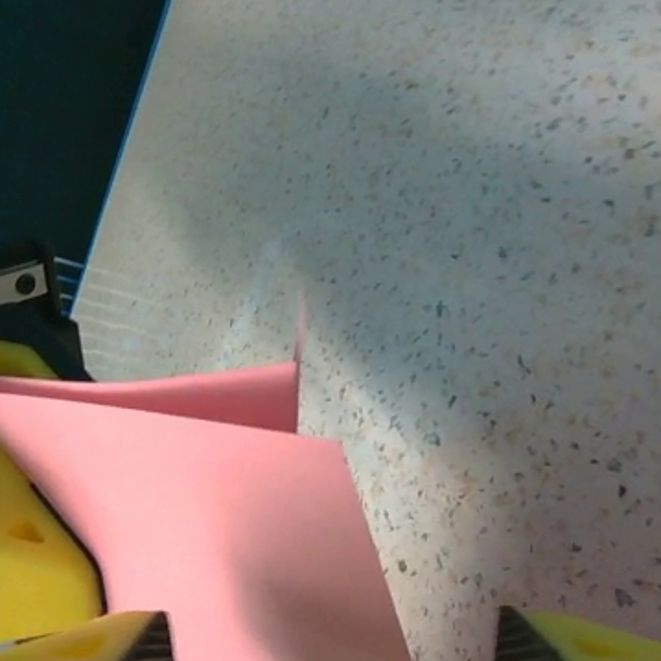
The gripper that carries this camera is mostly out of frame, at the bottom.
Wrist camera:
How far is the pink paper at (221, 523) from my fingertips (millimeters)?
23
